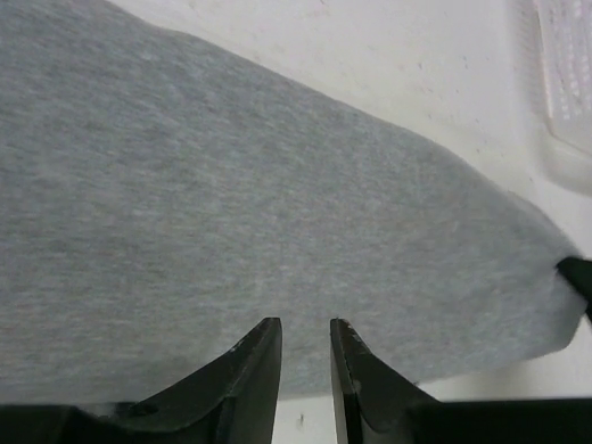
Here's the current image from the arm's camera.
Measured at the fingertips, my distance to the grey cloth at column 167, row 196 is 0.096 metres.
